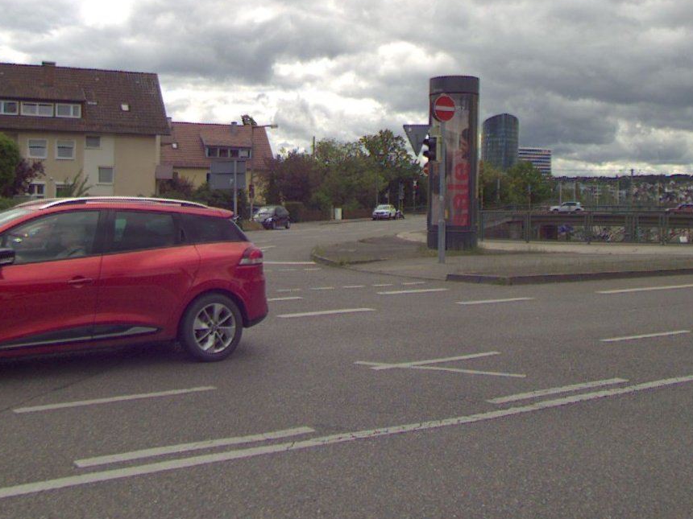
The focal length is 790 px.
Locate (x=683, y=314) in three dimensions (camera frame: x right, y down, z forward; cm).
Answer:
(428, 64, 1075)

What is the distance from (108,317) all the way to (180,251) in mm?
866

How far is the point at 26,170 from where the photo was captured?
41.9 metres

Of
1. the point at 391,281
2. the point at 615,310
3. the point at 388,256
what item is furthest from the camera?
the point at 388,256

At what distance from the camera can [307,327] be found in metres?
9.11

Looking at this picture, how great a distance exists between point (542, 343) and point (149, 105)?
168 feet

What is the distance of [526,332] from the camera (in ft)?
29.4

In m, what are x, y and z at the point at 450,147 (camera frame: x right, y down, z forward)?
(2.90, -3.06, 22.69)

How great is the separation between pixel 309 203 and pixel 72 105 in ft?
95.2

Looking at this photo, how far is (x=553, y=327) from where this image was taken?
9.44 m

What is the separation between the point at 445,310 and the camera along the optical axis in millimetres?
10863

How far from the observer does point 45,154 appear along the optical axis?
169ft

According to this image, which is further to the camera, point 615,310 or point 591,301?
point 591,301

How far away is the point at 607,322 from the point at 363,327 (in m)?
3.06

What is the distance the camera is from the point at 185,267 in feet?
23.5

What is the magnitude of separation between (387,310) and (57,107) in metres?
47.4

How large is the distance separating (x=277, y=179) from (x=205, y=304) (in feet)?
211

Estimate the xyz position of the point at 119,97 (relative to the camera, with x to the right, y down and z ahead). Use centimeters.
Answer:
(-1626, -1111, 5496)

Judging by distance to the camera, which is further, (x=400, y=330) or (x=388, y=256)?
(x=388, y=256)

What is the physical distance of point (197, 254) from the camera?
7.23 metres

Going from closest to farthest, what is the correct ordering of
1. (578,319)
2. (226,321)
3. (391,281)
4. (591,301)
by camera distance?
1. (226,321)
2. (578,319)
3. (591,301)
4. (391,281)

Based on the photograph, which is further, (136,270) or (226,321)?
(226,321)

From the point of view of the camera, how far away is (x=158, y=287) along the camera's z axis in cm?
698
